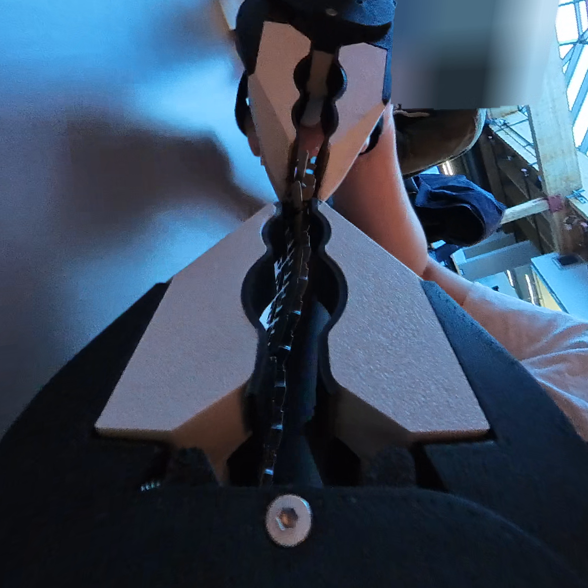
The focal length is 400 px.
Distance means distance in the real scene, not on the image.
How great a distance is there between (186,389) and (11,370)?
0.204ft

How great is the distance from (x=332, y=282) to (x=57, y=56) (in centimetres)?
14.2

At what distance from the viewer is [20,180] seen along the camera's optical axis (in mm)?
120

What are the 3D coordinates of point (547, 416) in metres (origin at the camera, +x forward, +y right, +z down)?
(0.069, 0.042, 0.019)

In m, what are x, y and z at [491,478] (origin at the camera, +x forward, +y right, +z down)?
(0.062, 0.029, 0.026)

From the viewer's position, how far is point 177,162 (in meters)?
0.20

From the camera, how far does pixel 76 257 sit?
0.434 feet

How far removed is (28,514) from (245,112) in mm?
198

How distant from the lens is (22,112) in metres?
0.13

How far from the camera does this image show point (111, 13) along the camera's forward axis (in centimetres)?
18.3

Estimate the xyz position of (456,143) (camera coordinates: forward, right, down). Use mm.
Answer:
(1087, 467, -444)

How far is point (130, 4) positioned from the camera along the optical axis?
0.20 m

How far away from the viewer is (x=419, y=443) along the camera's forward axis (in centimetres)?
6.6

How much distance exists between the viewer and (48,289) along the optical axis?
0.12m

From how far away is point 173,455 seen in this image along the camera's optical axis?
0.07 metres

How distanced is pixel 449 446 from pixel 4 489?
0.07m
